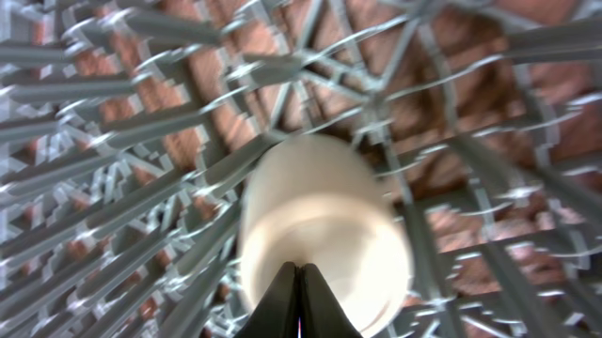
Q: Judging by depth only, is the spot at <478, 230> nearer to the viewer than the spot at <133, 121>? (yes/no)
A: No.
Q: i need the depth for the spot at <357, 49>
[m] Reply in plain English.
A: Around 0.177 m.
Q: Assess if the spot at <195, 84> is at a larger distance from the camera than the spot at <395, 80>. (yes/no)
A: Yes.
